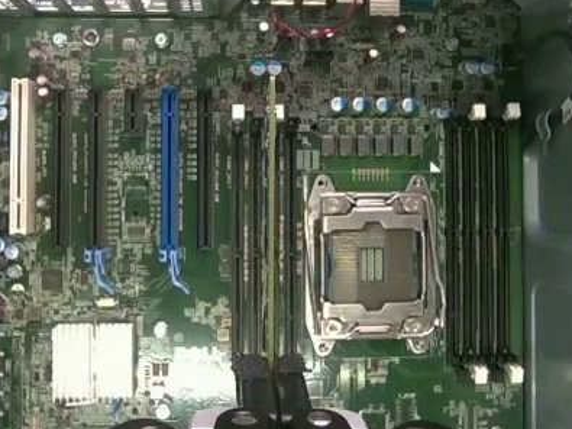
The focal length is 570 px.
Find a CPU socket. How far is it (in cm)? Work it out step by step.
Position in the image: (374, 281)
Opposite edges: (371, 193), (376, 337)
Span in pixels = √((376 - 371)² + (337 - 193)²) = 144 px
Actual span ≈ 8.2 cm
Distance from the camera = focal length × actual span / span in pixels = 570 × 8.2 / 144 = 32.5 cm
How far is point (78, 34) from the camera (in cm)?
32.9
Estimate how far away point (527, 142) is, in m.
0.332
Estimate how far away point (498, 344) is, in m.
0.328
